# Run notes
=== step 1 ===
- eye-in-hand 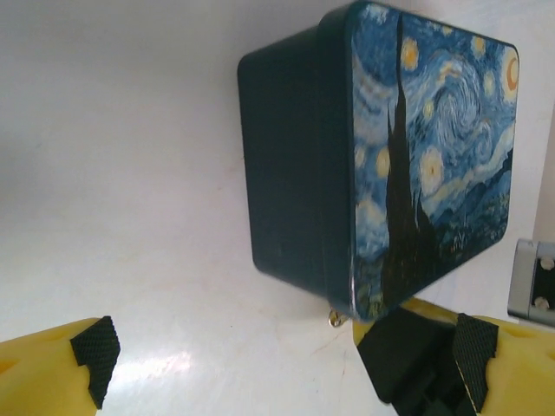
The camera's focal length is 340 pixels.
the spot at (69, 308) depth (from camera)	14 cm
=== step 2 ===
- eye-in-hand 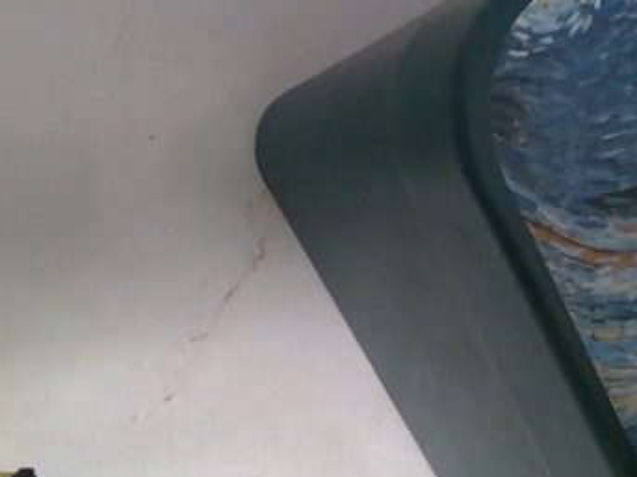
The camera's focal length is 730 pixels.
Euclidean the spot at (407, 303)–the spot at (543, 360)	3 cm
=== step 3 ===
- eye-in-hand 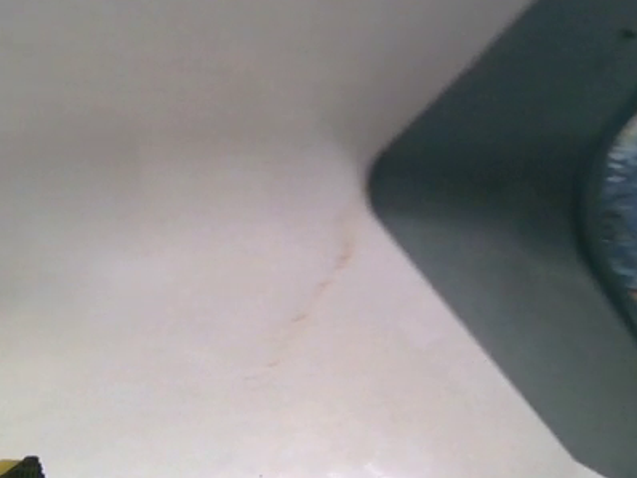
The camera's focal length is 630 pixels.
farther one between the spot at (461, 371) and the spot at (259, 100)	The spot at (461, 371)
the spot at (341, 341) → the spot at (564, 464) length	9 cm
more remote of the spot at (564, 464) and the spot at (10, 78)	The spot at (564, 464)
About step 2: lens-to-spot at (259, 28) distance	14 cm
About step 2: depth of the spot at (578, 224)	8 cm
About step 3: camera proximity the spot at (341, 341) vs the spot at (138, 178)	The spot at (138, 178)
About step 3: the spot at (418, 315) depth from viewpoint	16 cm
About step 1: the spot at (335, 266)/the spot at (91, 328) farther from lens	The spot at (335, 266)
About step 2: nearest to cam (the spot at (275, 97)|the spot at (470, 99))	The spot at (470, 99)
